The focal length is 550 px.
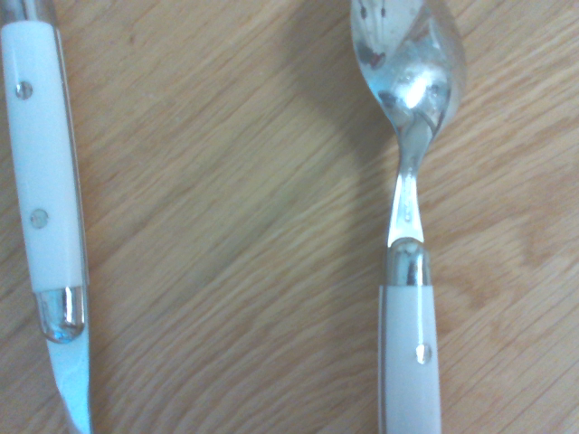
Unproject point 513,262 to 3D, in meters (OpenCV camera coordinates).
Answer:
(0.062, 0.014, 0.153)

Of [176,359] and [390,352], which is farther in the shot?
[176,359]

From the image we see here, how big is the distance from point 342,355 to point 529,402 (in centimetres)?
5.1

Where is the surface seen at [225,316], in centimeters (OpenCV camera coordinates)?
(-1.9, 3.0, 15.9)

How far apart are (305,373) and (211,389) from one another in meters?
0.027

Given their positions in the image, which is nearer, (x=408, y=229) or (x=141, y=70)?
(x=408, y=229)

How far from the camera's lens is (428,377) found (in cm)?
13.5

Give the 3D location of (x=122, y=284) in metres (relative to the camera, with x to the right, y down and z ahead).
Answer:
(-0.049, 0.021, 0.162)

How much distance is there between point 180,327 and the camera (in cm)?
15.9

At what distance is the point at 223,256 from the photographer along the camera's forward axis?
16.0 cm

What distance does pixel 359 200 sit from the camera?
6.22 inches

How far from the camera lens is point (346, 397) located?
0.154 meters

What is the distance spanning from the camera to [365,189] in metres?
0.158

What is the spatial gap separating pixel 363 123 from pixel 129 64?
0.073 metres

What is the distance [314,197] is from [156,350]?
0.064 m

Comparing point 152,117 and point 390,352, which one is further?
point 152,117

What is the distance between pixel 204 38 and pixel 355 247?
0.253ft

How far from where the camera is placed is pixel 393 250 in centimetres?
14.2

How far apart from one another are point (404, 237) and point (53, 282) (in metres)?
0.095

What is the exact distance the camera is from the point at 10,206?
16.6cm

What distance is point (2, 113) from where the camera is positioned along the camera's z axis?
169mm
